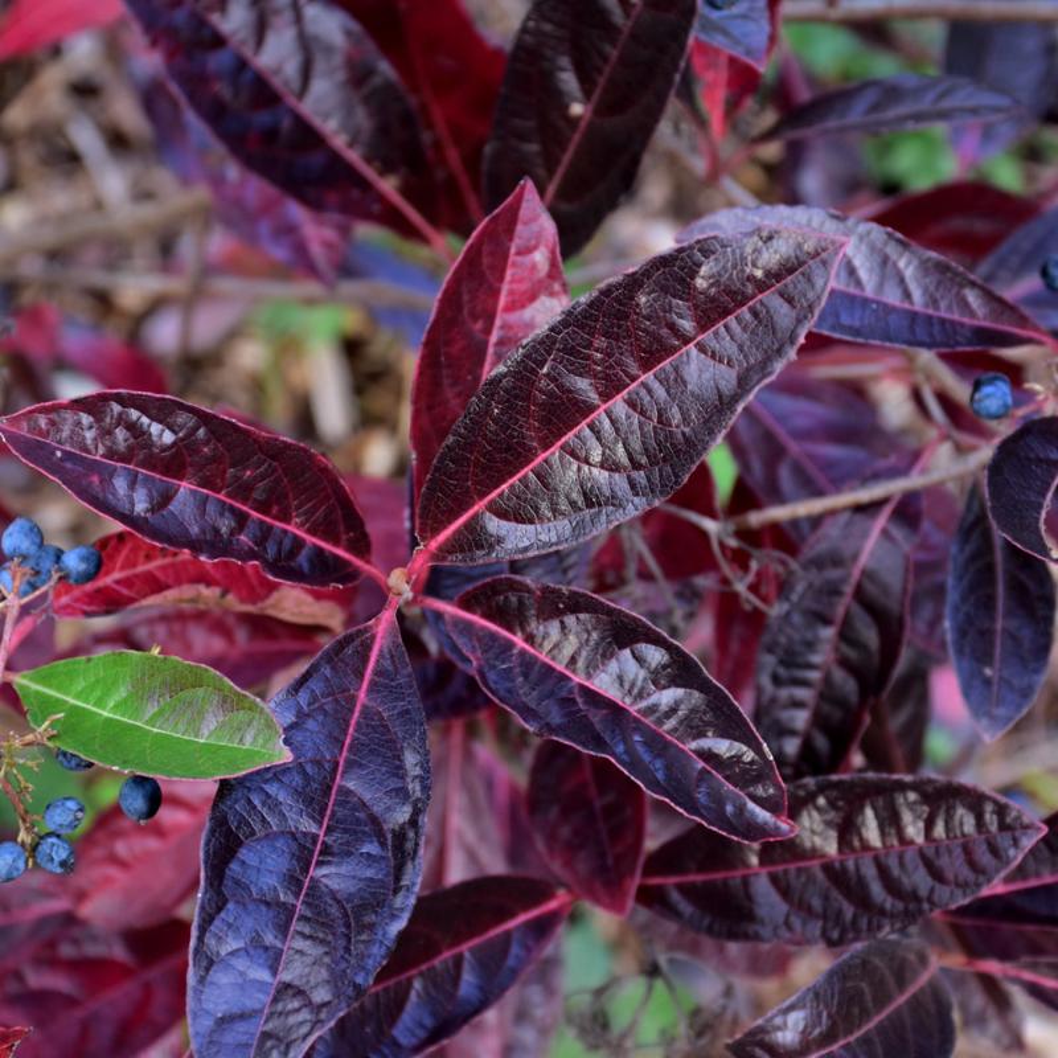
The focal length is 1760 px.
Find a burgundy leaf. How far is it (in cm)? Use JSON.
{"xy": [620, 394], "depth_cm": 31.1}
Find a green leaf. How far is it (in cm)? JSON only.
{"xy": [152, 714], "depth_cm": 30.5}
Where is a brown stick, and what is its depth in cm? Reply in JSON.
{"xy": [861, 495], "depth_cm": 39.2}
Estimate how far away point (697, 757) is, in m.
0.309
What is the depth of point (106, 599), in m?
0.351
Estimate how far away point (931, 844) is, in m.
0.354
